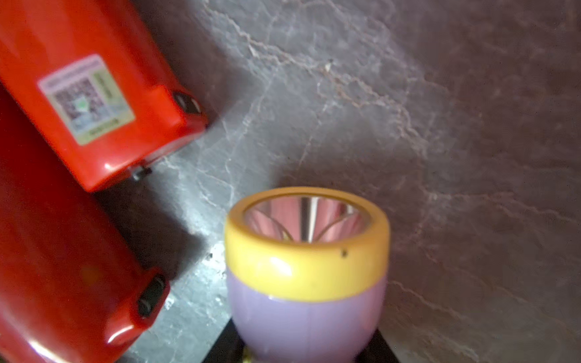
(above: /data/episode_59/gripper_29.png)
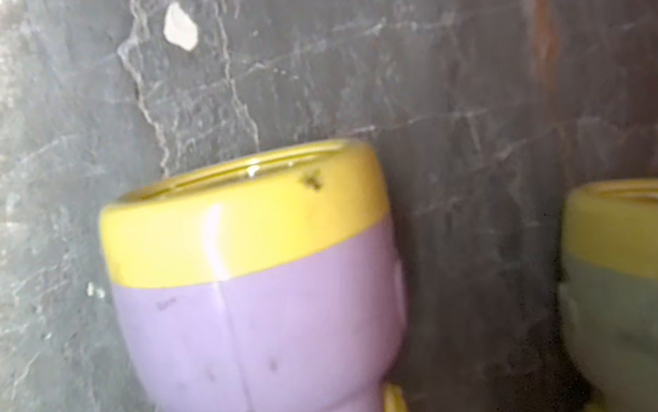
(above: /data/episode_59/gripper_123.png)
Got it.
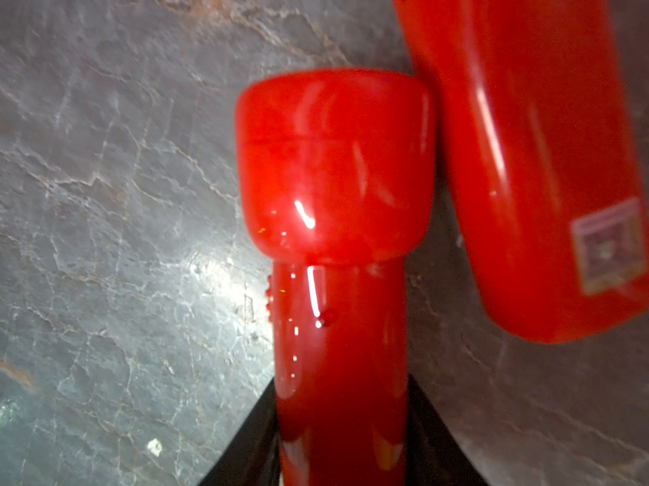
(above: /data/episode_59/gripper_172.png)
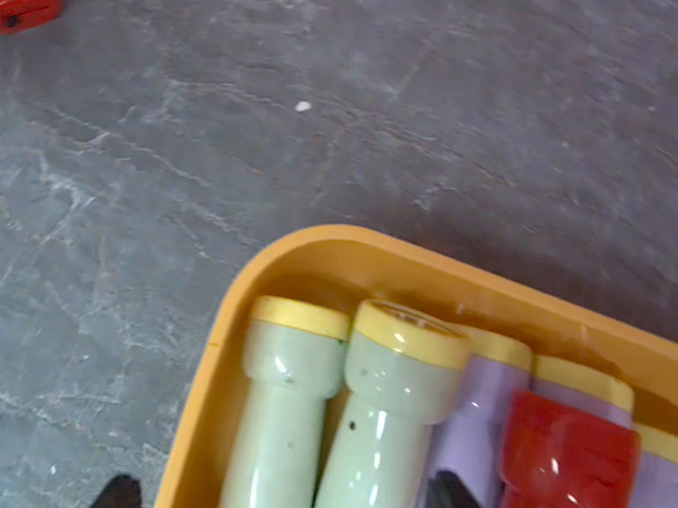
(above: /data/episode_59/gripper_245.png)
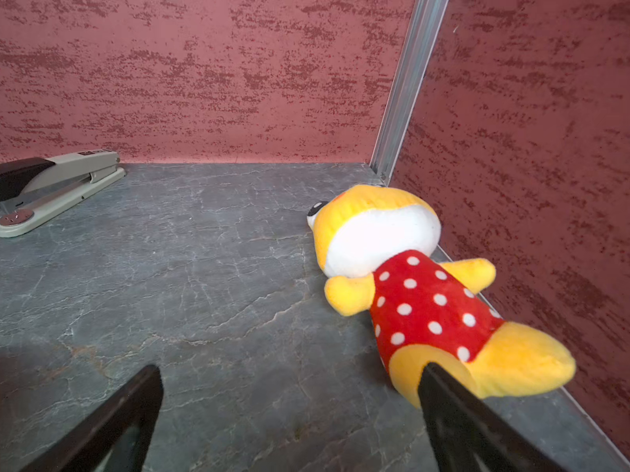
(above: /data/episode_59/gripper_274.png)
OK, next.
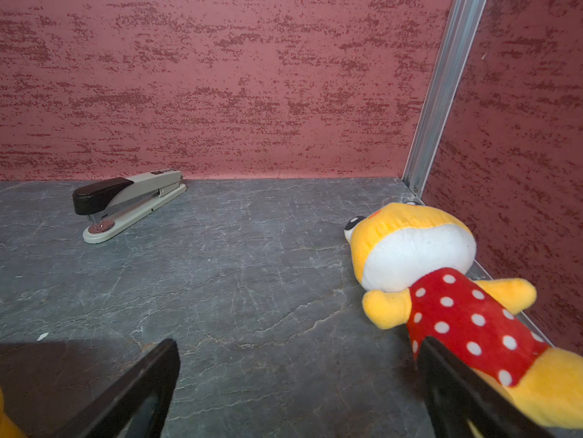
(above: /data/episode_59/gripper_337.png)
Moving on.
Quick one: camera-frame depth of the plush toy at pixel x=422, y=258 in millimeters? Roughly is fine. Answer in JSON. {"result_mm": 207}
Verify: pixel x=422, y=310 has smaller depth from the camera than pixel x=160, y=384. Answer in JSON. {"result": false}
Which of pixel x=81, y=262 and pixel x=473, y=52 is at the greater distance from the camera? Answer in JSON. {"result": "pixel x=473, y=52"}
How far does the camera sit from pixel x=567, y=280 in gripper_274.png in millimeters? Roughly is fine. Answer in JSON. {"result_mm": 279}
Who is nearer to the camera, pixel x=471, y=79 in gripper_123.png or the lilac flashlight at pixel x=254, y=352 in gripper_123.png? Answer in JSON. {"result": "lilac flashlight at pixel x=254, y=352 in gripper_123.png"}
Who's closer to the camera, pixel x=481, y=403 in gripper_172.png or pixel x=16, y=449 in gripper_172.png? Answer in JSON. {"result": "pixel x=481, y=403 in gripper_172.png"}
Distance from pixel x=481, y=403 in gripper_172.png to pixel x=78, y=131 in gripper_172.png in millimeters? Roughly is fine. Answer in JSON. {"result_mm": 174}
